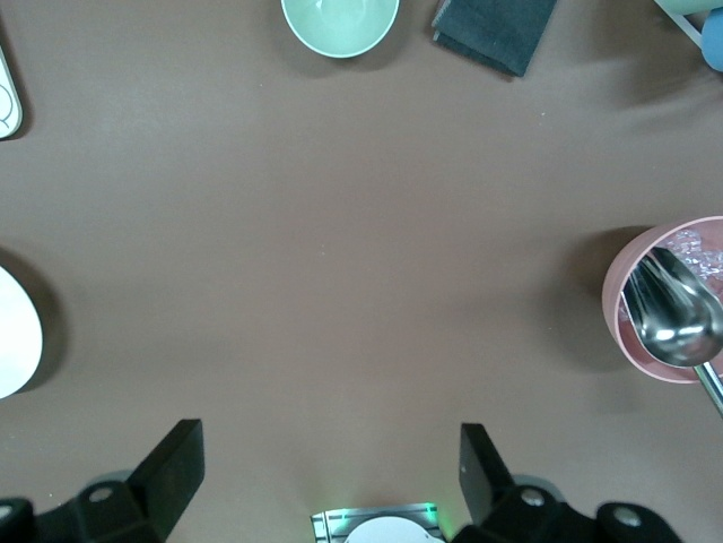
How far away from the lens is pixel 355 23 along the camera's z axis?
1.574ft

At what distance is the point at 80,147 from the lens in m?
0.53

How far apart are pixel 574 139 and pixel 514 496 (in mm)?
515

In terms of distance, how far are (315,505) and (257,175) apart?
500mm

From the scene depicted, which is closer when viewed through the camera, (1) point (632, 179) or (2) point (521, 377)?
(1) point (632, 179)

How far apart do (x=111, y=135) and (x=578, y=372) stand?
683 mm

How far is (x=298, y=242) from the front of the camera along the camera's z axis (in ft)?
1.83

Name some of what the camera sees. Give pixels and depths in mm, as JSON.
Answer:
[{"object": "green bowl", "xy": [339, 23], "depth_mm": 481}]

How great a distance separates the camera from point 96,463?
2.145ft

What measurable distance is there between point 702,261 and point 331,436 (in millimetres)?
535

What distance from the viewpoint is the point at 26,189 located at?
0.54m

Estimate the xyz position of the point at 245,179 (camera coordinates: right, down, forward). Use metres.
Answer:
(-0.146, -0.116, 0.538)

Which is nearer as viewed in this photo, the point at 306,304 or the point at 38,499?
the point at 306,304

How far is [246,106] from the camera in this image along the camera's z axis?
0.52 m

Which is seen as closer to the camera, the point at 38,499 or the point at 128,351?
the point at 128,351

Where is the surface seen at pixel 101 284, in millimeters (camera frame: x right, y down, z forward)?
(-350, 15, 576)

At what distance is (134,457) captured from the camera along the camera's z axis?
0.65m

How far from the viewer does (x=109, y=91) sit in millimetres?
511
